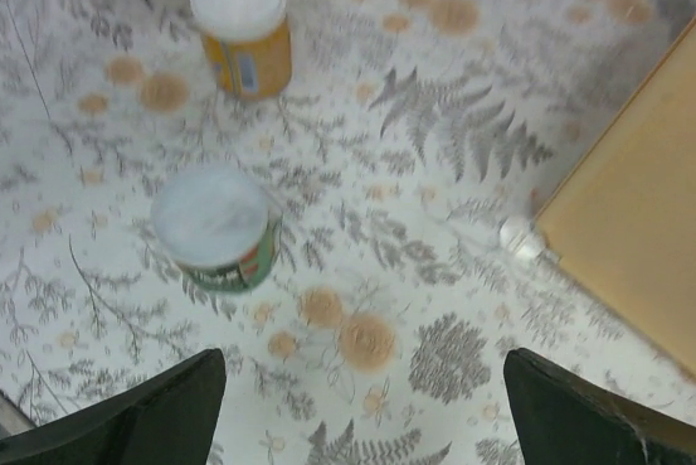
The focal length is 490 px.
1. Picture a shutter sliding down over the image from the top. Which gets covered first: the jar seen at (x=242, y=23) or the white lid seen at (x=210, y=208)?
the jar
2. If I widen the canvas only on the side opposite where the white lid lies relative to the gripper, do I extend the right or left edge?
right
3. Pushing it toward the image centre, which direction does the jar go: right or left?
right
